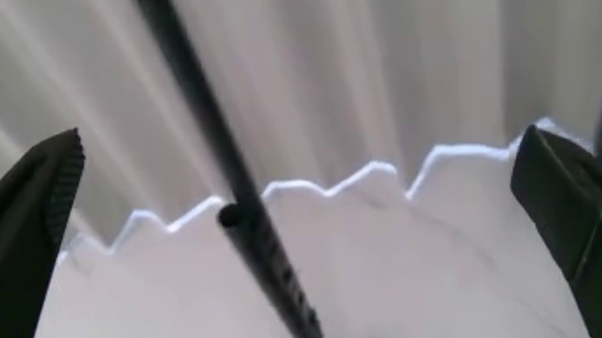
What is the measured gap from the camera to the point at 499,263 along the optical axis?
3.846 ft

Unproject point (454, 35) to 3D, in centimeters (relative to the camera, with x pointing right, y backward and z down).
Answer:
(28.9, -110.5, -25.3)

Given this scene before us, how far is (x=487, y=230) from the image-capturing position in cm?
122.2

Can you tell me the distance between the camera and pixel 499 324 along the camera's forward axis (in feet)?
3.591

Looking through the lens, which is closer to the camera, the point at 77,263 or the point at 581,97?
the point at 581,97

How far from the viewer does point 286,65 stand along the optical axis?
3.625 ft

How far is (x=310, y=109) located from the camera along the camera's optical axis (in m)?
1.196

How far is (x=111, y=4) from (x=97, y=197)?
0.555m

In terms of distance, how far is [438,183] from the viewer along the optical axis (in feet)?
4.333

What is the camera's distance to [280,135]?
4.140 ft

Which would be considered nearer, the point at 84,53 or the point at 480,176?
the point at 84,53

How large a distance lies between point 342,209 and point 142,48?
58.4 centimetres

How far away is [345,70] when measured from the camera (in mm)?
1131

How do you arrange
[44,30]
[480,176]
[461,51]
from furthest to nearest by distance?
[480,176], [461,51], [44,30]

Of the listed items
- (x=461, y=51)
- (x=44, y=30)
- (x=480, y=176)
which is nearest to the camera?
(x=44, y=30)

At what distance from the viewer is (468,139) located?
132.9 centimetres

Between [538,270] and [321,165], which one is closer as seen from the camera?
[538,270]

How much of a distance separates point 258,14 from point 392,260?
0.581m

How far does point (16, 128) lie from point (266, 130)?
52.7cm

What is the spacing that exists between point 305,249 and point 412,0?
58.1 centimetres

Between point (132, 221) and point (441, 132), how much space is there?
0.791 m

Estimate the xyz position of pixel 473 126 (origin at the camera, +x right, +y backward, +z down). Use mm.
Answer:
(380, -1300, -93)

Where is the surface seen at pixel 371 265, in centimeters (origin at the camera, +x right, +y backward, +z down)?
(14.9, -123.4, 20.5)
